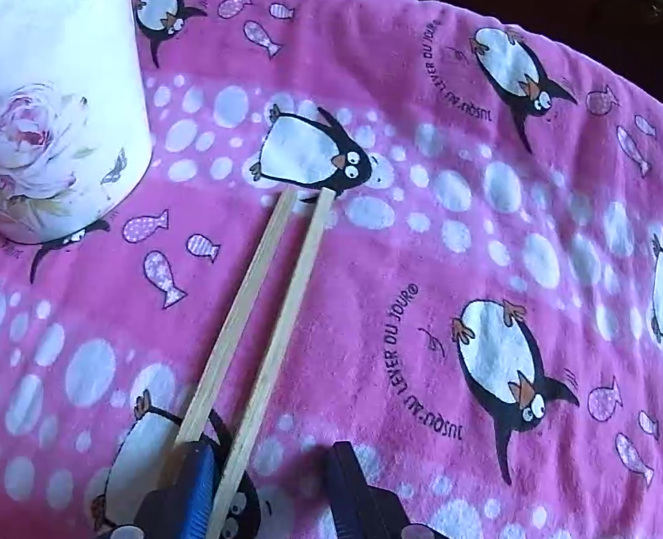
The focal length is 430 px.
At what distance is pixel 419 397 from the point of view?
0.421 feet

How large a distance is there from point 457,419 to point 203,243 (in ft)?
0.36

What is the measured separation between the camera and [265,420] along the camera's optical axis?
0.12 meters

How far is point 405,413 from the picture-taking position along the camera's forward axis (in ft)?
0.41

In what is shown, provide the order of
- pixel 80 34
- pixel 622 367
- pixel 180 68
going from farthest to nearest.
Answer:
1. pixel 180 68
2. pixel 622 367
3. pixel 80 34

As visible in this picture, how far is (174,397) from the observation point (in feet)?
0.40

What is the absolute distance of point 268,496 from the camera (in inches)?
4.22

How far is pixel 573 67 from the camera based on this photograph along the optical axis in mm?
172

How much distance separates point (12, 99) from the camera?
0.10 metres

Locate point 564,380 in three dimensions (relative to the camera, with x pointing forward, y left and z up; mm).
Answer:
(135, -86, -35)

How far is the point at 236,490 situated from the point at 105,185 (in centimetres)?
13.0

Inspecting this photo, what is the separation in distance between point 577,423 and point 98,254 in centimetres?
19.2

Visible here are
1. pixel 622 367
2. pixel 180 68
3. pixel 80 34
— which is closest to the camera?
pixel 80 34

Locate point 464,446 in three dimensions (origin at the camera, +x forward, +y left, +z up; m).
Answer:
(0.120, -0.043, -0.053)

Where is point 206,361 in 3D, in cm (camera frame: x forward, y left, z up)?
(12.9, 4.0, -2.9)

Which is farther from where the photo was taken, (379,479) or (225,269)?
(225,269)

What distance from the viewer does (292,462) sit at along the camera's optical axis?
0.11 m

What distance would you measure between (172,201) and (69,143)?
2.03 inches

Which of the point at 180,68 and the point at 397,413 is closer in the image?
the point at 397,413

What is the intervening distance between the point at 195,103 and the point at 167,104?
0.052 ft

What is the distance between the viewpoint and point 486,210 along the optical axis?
174 mm

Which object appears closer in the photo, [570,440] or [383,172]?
[570,440]

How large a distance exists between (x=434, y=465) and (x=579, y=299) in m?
0.09
